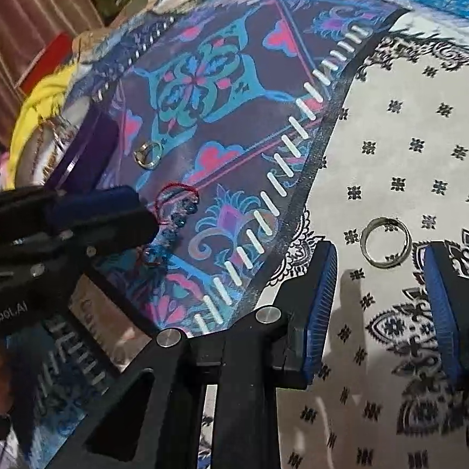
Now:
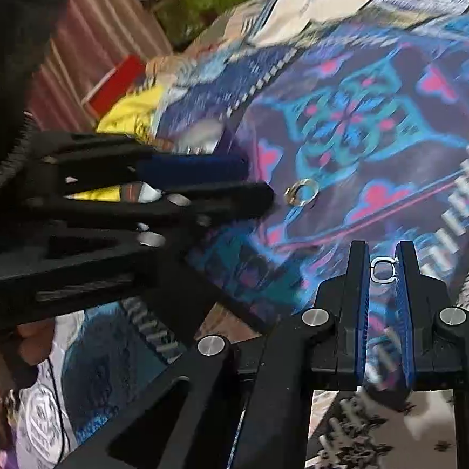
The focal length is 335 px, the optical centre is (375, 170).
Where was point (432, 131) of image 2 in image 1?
[263, 87]
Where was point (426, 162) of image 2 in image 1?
[255, 120]
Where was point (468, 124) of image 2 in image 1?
[303, 77]
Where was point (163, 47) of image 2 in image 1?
[94, 20]
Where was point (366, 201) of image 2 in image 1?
[200, 163]
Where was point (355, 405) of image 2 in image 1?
hidden
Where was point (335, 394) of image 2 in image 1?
hidden
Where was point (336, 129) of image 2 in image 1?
[184, 93]
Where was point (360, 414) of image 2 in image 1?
hidden
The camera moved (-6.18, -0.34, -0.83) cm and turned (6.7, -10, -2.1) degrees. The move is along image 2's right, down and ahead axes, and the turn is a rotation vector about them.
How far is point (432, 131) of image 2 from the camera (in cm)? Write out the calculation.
Same point in image 1: (263, 87)
Lens distortion: too large to triangulate
Depth ~ 19.4 cm
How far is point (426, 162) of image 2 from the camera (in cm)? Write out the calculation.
Same point in image 1: (255, 120)
Lens distortion: too large to triangulate
Depth ~ 18.7 cm
